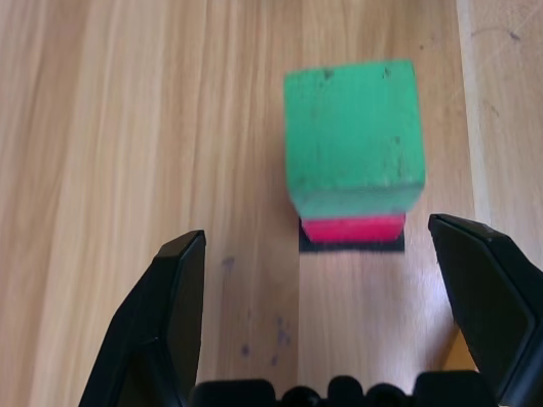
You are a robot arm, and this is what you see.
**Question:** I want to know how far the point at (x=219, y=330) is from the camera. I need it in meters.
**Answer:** about 0.192 m

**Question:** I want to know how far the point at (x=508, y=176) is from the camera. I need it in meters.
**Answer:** about 0.185 m

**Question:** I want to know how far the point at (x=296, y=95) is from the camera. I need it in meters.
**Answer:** about 0.128 m

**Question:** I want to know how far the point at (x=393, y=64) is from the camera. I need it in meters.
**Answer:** about 0.125 m

